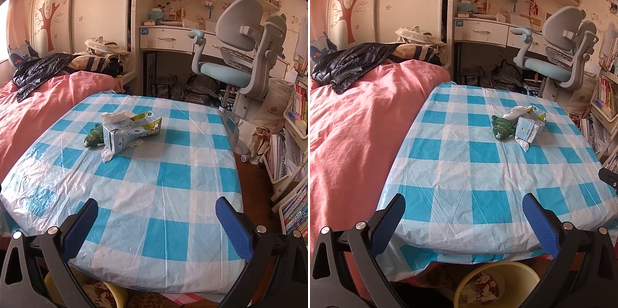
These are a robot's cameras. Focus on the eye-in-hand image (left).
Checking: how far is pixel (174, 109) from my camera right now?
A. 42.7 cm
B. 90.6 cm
A. 42.7 cm
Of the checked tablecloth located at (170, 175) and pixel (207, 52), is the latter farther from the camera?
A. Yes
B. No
A. Yes
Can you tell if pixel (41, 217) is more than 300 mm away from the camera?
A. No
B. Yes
A. No
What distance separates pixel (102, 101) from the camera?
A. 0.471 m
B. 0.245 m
A. 0.471 m
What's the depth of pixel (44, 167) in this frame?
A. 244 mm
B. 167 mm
A. 244 mm
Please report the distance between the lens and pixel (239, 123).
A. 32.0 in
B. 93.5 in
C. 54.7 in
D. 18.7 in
A. 32.0 in
